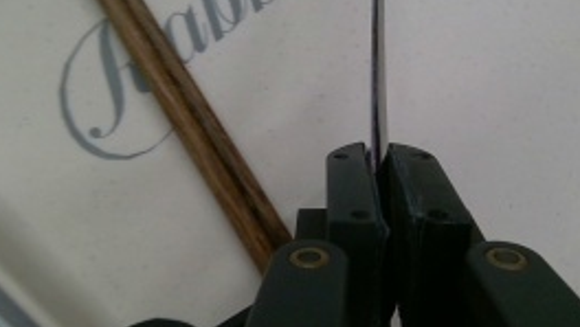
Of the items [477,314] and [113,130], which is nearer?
[477,314]

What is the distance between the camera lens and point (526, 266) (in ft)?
0.224

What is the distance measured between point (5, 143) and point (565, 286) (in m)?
0.117

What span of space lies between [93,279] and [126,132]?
0.036m

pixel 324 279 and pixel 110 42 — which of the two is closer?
pixel 324 279

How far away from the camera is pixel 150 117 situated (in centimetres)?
12.1

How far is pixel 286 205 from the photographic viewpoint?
0.411ft

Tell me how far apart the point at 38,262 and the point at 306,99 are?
75 mm

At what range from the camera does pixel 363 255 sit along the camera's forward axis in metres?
0.079

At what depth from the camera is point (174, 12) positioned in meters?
0.124

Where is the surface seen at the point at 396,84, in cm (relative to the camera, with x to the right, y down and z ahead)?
(3.1, -2.3, 13.5)

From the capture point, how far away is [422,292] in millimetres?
78

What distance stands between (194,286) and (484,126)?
0.309 feet

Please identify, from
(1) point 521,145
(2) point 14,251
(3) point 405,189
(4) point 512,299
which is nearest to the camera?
(4) point 512,299

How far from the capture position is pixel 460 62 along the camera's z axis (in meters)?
0.140

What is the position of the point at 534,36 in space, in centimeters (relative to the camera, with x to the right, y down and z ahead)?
(7.8, -4.0, 14.6)

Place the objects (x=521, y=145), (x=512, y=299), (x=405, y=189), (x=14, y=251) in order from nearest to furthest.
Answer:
(x=512, y=299) < (x=405, y=189) < (x=14, y=251) < (x=521, y=145)

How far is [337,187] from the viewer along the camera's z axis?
90 mm

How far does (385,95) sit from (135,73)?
0.066m

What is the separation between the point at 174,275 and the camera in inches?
4.65

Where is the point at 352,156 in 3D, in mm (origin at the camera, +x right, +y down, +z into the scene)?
(14, -1, 103)

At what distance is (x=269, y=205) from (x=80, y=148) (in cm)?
4.7

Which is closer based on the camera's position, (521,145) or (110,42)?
(110,42)
